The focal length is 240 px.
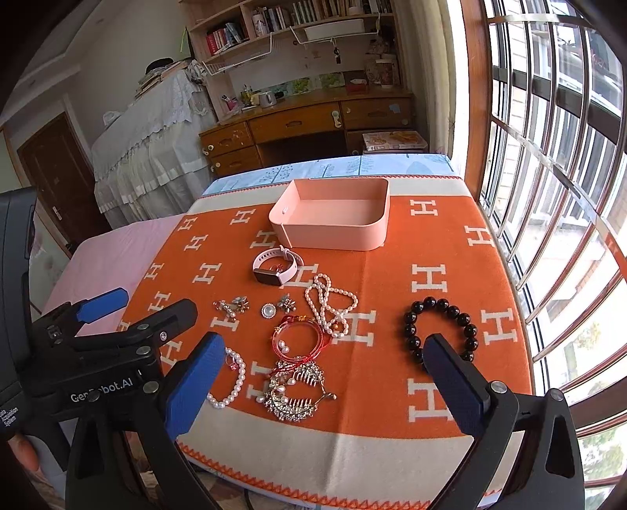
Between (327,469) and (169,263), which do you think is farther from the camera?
(169,263)

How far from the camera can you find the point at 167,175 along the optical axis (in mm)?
1241

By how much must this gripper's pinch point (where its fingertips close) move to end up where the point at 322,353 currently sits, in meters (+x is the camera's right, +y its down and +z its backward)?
(-0.003, 0.055, -0.122)

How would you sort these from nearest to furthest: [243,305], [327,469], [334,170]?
[327,469], [243,305], [334,170]

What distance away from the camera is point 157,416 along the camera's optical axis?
50mm

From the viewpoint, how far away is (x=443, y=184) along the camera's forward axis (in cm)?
40.8

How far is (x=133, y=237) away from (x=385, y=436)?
1.194m

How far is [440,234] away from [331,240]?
165 millimetres

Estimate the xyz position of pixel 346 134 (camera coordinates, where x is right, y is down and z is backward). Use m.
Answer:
(0.112, -0.672, -1.058)

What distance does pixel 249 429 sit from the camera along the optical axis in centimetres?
20.6

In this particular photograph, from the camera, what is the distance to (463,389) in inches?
2.68

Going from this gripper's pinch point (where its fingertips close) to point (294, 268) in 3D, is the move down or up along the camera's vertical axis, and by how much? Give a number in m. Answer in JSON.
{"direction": "up", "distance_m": 0.038}

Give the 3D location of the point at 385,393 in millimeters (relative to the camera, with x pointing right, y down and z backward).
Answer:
(61, 121, -208)

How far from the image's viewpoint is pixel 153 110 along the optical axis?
1.031 meters

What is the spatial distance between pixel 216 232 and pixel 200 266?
0.091m

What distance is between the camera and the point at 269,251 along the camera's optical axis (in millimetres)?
354

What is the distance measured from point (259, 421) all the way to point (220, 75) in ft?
6.147

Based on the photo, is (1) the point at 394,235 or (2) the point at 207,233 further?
(2) the point at 207,233

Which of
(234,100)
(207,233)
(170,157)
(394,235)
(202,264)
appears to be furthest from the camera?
(234,100)

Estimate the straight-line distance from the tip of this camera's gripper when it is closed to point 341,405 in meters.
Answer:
0.127

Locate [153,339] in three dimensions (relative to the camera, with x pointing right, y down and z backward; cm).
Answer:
(-8.7, 3.6, -9.6)

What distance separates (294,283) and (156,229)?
857mm

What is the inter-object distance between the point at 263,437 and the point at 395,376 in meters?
0.150

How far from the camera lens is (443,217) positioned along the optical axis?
34.9cm

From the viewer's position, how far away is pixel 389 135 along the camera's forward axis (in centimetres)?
87.3

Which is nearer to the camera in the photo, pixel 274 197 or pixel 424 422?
pixel 424 422

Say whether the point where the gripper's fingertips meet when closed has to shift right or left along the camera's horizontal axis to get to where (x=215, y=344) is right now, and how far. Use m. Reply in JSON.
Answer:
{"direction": "left", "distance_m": 0.049}
